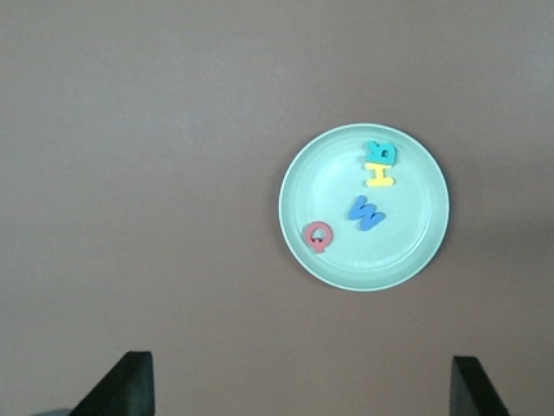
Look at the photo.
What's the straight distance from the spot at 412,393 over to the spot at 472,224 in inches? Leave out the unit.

9.0

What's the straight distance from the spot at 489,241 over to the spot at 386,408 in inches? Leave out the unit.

9.9

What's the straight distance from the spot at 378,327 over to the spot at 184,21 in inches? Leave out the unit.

17.5

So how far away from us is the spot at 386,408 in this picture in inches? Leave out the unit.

25.5

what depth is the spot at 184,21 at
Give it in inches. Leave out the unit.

24.0

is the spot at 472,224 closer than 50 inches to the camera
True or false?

true

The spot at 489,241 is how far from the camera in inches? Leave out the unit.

23.4

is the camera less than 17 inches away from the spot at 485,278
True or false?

false

